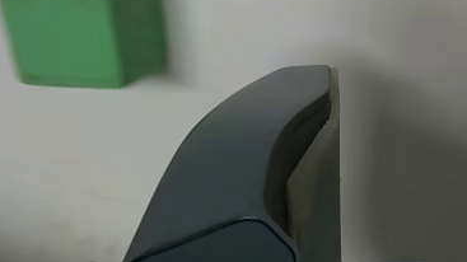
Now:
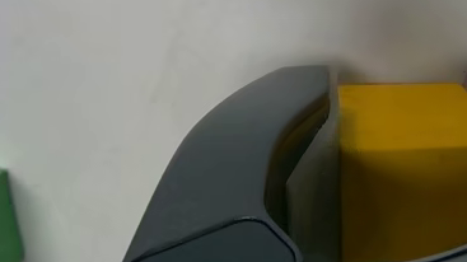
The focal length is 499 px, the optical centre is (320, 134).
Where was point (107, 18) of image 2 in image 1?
out of view
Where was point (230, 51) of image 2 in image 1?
out of view
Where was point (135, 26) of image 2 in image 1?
out of view
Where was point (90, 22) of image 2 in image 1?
out of view
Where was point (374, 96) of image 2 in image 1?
out of view
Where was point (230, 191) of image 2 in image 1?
on the gripper
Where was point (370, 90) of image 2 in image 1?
out of view
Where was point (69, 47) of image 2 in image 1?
out of view
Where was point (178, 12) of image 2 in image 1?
out of view
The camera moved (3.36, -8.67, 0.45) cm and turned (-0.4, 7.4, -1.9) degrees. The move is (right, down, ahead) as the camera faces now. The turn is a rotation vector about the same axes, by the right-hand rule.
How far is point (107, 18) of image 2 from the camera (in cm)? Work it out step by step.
Match in image 1: out of view, so can't triangulate
Depth ≈ 15.1 cm
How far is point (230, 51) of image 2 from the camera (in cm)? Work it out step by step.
Match in image 1: out of view, so can't triangulate
Depth ≈ 15.3 cm
